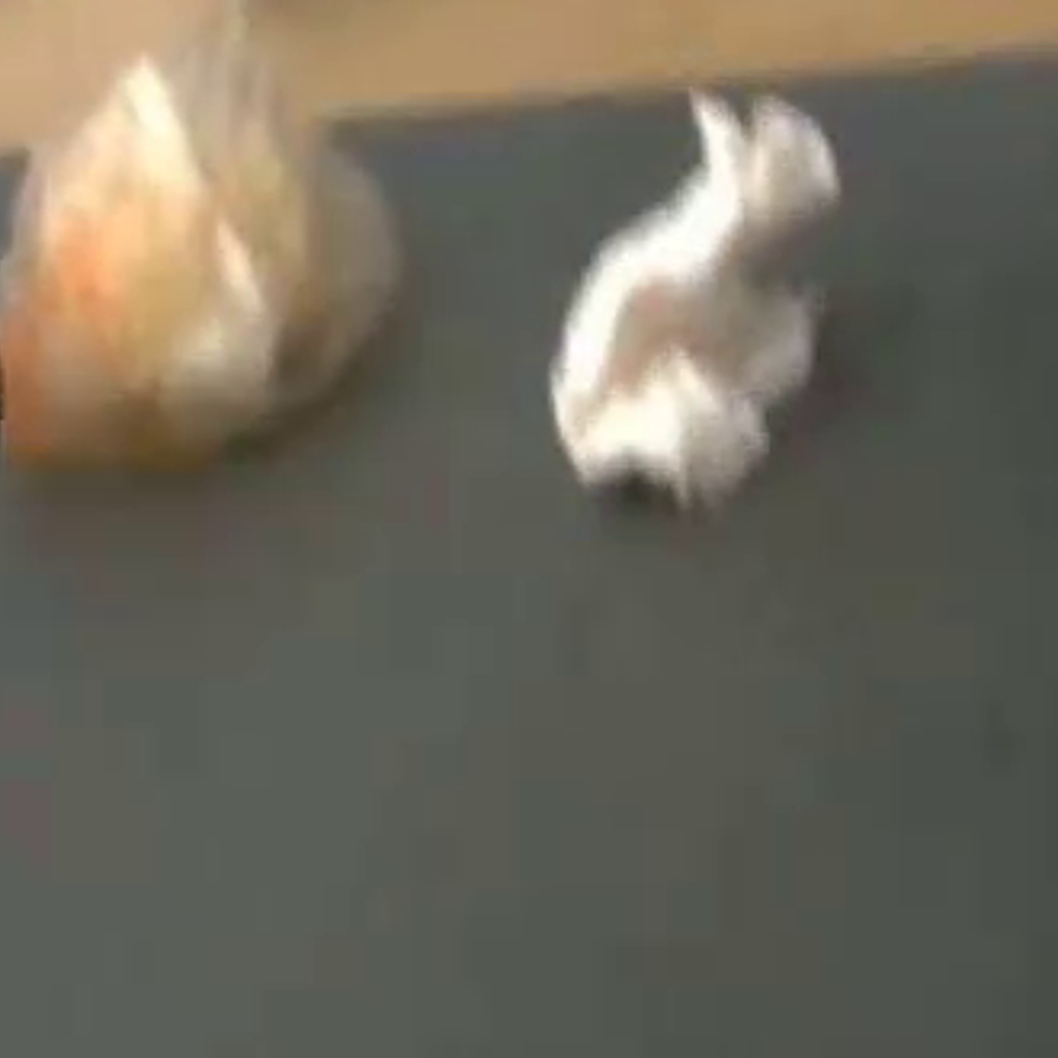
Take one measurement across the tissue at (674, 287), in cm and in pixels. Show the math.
True span: about 5.5 cm
Edges: (597, 249), (815, 358)
Span in pixels = sqrt((815 - 597)^2 + (358 - 249)^2) = 244 px
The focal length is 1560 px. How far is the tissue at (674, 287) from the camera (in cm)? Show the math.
Distance = focal length * true span / span in pixels = 1560 * 5.5 / 244 = 35.2 cm
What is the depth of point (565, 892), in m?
0.26
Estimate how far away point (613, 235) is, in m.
0.43
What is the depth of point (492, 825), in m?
0.28
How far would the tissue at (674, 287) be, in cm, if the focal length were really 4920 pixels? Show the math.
Distance = focal length * true span / span in pixels = 4920 * 5.5 / 244 = 110.9 cm
